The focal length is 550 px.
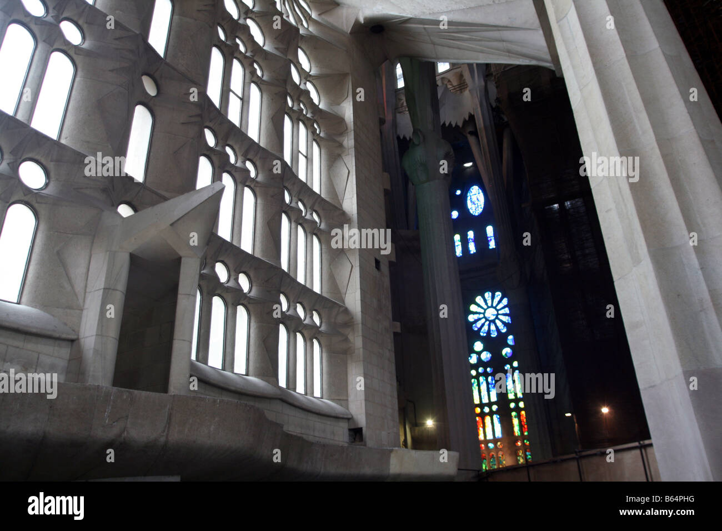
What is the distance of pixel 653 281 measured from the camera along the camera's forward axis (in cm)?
523

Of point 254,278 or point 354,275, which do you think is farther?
point 354,275

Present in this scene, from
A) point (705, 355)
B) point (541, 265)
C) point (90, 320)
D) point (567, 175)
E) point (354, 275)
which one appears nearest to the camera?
point (705, 355)

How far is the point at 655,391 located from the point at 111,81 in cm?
982

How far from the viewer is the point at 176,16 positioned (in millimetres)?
12477

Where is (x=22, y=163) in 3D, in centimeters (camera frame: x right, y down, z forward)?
(-521, -158, 852)

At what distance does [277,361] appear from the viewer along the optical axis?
12734 millimetres

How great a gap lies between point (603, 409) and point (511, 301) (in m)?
9.78

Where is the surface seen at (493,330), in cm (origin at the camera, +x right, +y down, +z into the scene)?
(796, 389, 3325)

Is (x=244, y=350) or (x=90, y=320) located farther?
(x=244, y=350)

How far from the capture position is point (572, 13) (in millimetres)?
6906

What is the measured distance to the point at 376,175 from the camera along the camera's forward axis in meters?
19.2

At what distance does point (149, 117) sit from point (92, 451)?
781 cm

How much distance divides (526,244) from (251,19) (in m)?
19.8

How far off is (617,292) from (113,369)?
679 cm

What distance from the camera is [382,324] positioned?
16891mm

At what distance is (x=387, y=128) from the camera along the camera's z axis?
96.8ft

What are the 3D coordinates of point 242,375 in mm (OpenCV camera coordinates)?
(-2535, 2356, 11883)

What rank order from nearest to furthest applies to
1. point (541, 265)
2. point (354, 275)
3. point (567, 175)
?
point (354, 275)
point (567, 175)
point (541, 265)

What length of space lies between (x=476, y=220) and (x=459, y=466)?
862 inches

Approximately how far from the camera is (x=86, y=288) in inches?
334

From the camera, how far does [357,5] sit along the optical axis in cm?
1872

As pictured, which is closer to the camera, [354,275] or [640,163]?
[640,163]
